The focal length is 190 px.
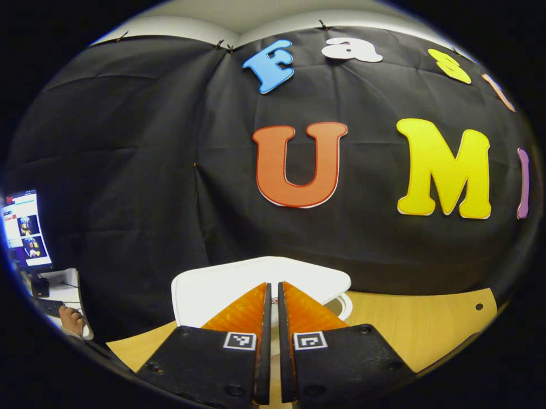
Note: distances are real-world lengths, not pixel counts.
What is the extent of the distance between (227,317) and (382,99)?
0.620 m

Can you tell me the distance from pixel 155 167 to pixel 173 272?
504 mm

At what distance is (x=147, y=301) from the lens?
57.0 centimetres

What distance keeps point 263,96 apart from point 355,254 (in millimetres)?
697

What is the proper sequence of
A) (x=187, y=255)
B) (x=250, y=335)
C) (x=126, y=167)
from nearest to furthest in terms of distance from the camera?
(x=250, y=335), (x=126, y=167), (x=187, y=255)

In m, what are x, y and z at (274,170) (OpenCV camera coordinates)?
(0.006, -0.124, 0.574)

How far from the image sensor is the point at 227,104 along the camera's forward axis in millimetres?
631

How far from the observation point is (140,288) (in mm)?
559

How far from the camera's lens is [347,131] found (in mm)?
448

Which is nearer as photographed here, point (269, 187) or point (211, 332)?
point (211, 332)

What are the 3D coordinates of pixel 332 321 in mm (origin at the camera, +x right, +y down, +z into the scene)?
(32, 73, 76)

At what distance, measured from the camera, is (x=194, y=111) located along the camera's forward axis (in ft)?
2.094

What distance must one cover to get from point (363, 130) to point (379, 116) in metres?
0.073

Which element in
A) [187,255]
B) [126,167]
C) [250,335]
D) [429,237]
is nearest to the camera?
[250,335]

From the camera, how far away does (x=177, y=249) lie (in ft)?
2.205

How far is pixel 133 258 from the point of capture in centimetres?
54.8

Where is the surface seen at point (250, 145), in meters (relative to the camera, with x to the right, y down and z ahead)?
(-0.081, -0.238, 0.614)

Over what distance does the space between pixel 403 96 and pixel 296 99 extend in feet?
1.162

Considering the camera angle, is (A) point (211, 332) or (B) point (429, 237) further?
(B) point (429, 237)

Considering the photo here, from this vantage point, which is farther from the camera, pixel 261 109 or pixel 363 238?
pixel 261 109

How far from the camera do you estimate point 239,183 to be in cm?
63.9

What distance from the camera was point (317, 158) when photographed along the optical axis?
1.651 feet

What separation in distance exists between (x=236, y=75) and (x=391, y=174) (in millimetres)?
774
